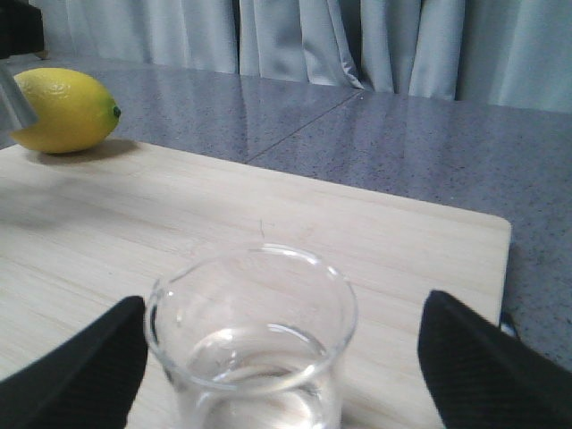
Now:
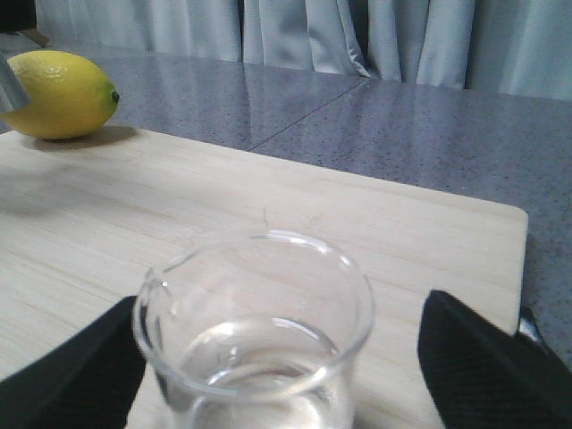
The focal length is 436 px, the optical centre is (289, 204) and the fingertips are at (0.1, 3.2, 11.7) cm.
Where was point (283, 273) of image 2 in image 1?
[277, 283]
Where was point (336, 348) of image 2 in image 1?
[325, 350]
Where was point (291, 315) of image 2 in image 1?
[285, 321]
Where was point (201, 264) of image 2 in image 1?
[202, 274]
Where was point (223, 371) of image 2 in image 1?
[224, 373]
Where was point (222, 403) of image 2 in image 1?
[224, 400]
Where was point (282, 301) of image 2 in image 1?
[277, 308]
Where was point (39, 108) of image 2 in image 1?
[44, 124]
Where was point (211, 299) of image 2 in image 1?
[212, 308]
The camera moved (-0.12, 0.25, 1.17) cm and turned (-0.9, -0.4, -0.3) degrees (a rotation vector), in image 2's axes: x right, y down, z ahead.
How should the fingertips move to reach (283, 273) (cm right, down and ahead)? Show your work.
Same point in image 1: (277, 283)
Lens distortion: small
With the camera's turn undone = (277, 283) rotated by (0.9, 0.4, 0.3) degrees = (280, 276)
Parallax in x = 280 - 283 = -3 px, too small to triangulate
Depth ~ 11.0 cm
Right of the camera = (x - centre x) * depth / focal length = (283 - 289) * 11.0 / 436 = -0.2 cm
Down from the camera = (y - centre y) * depth / focal length = (273 - 204) * 11.0 / 436 = 1.7 cm
From the fingertips = (right, down, depth) - fingertips = (-0.2, 1.7, 11.0) - (0.1, 3.2, 11.7) = (-0.3, -1.5, -0.7) cm
Between the fingers? maybe
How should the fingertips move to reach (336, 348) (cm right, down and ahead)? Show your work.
Same point in image 1: (325, 350)
Lens distortion: small
With the camera's turn undone = (325, 350) rotated by (0.9, 0.4, 0.3) degrees = (327, 343)
Parallax in x = 327 - 336 = -9 px, too small to triangulate
Depth ~ 14.3 cm
Right of the camera = (x - centre x) * depth / focal length = (336 - 289) * 14.3 / 436 = 1.5 cm
Down from the camera = (y - centre y) * depth / focal length = (348 - 204) * 14.3 / 436 = 4.7 cm
From the fingertips = (right, down, depth) - fingertips = (1.5, 4.7, 14.3) - (0.1, 3.2, 11.7) = (1.4, 1.5, 2.6) cm
Between the fingers? no
